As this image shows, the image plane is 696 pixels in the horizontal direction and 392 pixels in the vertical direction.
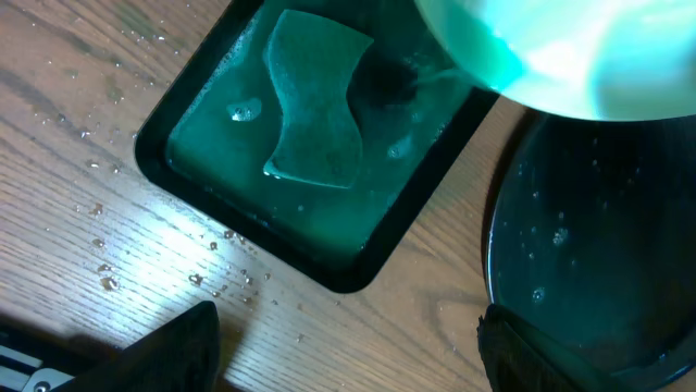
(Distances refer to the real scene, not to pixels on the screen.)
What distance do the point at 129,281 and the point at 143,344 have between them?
0.237 metres

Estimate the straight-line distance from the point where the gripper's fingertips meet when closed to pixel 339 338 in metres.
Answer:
0.235

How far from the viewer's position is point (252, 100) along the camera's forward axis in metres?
0.262

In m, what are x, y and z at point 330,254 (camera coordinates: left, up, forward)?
(0.017, -0.048, 0.296)

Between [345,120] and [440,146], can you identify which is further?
[440,146]

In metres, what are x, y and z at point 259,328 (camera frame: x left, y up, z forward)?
(0.076, -0.110, 0.294)

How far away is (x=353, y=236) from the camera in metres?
0.298

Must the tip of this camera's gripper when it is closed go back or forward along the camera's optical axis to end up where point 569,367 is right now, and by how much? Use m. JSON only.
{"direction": "back", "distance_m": 0.033}

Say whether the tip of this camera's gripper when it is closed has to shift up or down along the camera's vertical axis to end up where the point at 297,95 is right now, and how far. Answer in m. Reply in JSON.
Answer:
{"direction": "up", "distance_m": 0.104}

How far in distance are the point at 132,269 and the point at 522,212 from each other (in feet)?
1.097

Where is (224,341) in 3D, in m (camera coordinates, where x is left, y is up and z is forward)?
(0.103, -0.119, 0.289)

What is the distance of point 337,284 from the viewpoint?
29.0 cm

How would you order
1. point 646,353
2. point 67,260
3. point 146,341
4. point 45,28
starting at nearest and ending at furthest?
point 146,341 → point 45,28 → point 67,260 → point 646,353

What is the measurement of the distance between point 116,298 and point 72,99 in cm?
14.7

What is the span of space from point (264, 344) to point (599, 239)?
0.341 m

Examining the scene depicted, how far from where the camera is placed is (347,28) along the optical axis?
24.8 centimetres

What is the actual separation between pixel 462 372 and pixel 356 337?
0.122 metres

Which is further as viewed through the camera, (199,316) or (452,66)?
(452,66)

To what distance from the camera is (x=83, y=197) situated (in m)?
0.249

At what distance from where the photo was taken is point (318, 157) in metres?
0.255

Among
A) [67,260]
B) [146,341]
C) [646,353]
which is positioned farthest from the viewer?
[646,353]

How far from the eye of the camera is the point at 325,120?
25.8 cm

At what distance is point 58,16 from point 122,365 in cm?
27.1

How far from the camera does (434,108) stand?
29.7 cm

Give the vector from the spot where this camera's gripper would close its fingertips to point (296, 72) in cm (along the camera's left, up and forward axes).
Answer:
(3.6, 11.9, 14.6)

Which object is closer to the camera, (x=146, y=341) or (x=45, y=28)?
(x=146, y=341)

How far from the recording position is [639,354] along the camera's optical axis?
1.296ft
